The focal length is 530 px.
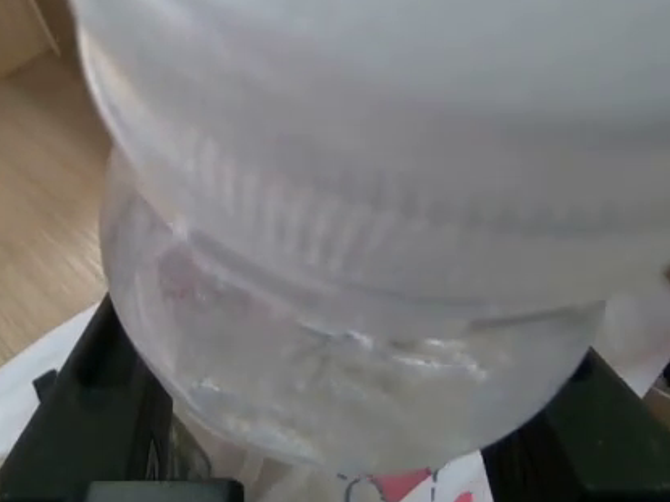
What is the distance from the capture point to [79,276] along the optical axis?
33.3 centimetres

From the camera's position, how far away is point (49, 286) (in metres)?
0.326

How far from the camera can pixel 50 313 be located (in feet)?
1.030

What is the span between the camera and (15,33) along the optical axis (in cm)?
45.5

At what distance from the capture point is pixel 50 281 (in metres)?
0.329

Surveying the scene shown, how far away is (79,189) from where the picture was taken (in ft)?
1.261

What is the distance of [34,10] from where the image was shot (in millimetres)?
452

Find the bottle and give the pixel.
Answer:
[360,288]

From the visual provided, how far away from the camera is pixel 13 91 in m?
0.466
